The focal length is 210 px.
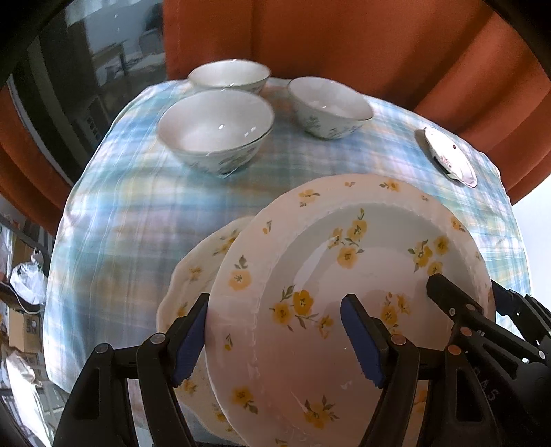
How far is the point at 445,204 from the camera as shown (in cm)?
29.3

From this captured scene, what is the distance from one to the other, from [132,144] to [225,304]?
30.1 centimetres

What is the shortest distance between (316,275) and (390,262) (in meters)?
0.058

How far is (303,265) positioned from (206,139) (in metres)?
0.202

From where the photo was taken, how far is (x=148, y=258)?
7.38 inches

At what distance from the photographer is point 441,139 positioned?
0.360m

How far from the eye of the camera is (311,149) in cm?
27.9

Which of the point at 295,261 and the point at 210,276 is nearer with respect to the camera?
the point at 295,261

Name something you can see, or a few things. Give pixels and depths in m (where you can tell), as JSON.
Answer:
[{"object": "blue checked tablecloth", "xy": [131, 206], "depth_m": 0.205}, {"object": "dark red motif", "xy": [454, 146]}]

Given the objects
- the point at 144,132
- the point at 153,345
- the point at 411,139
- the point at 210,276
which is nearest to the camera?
the point at 153,345

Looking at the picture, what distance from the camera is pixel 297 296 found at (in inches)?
4.74

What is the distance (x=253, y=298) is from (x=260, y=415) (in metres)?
0.062

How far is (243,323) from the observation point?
0.316 feet

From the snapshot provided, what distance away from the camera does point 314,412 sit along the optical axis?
93 millimetres

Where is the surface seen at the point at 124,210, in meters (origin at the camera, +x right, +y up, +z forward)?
(-0.182, 0.035, 0.201)

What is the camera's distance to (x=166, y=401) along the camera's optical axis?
42 millimetres

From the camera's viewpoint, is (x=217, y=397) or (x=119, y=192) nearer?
(x=217, y=397)

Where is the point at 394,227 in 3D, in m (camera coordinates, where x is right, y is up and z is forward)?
(0.081, 0.009, 0.132)
